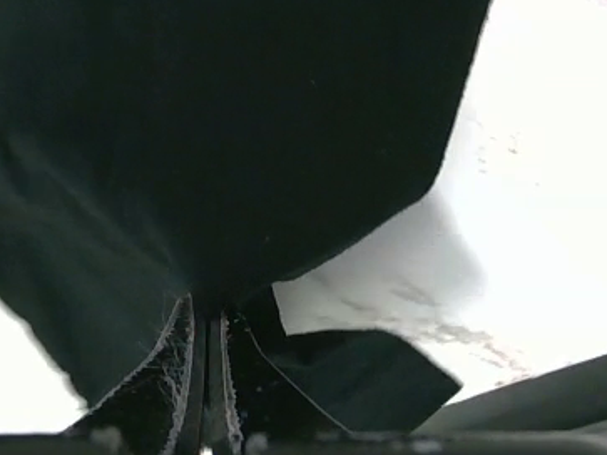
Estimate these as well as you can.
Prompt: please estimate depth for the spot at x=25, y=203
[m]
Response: 0.219

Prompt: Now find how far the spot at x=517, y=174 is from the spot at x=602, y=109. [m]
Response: 0.026

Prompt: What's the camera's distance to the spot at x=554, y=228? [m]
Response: 0.193

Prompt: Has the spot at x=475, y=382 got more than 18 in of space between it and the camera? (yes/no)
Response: No

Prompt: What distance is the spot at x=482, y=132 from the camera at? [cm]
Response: 18.6

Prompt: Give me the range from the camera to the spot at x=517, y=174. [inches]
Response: 7.4

